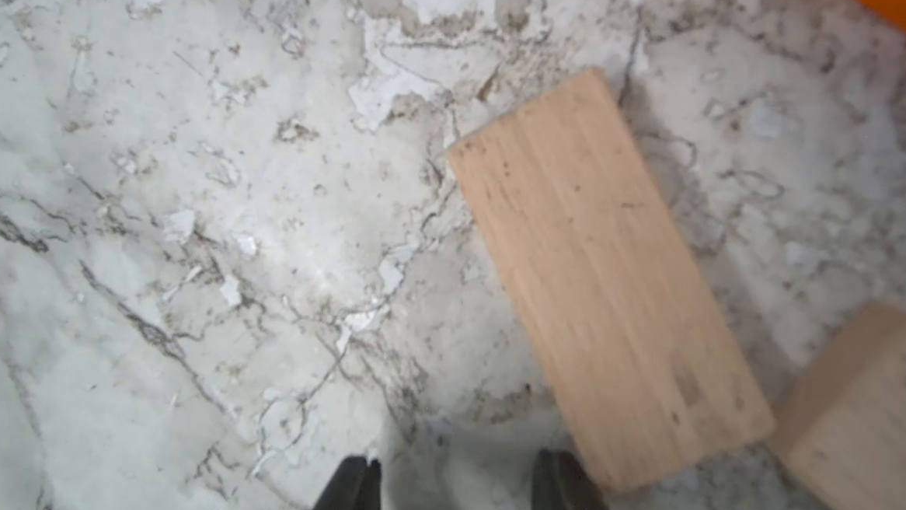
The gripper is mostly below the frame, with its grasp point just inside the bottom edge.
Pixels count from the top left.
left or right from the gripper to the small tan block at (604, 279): right
